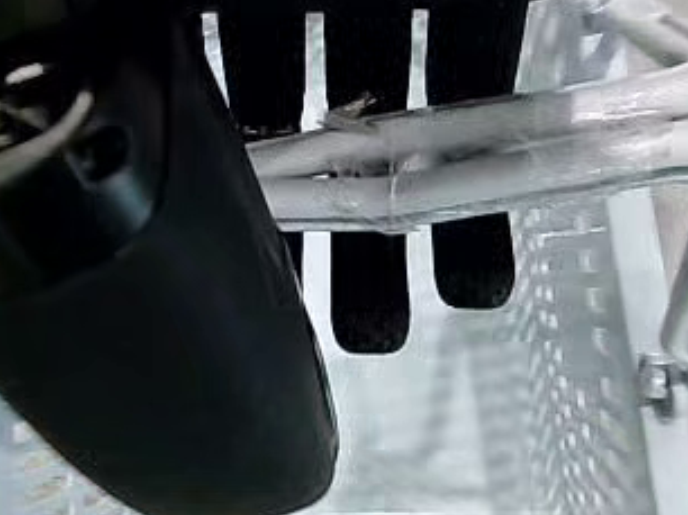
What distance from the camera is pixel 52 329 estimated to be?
0.208 feet

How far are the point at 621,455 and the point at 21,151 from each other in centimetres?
21.5

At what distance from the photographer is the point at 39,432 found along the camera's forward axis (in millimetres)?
78

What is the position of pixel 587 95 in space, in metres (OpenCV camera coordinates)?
(0.034, -0.023, 0.094)

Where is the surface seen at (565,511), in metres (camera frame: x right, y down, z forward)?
(0.096, 0.110, 0.306)

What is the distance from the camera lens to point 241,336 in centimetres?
7.5

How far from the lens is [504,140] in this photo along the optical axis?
0.307ft

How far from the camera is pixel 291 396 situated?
87mm

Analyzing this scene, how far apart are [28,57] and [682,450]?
0.686ft

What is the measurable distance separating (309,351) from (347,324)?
45 mm

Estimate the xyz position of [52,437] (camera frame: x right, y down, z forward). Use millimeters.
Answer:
(-34, 21, 78)

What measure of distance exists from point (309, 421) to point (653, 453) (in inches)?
6.07

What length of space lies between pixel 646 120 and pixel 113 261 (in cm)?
7.3

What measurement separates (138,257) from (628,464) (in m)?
0.199

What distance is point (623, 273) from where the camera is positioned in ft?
0.749

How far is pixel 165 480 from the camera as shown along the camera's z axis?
0.281 ft

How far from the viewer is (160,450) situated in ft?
0.265

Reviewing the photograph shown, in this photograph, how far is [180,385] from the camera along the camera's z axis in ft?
0.244
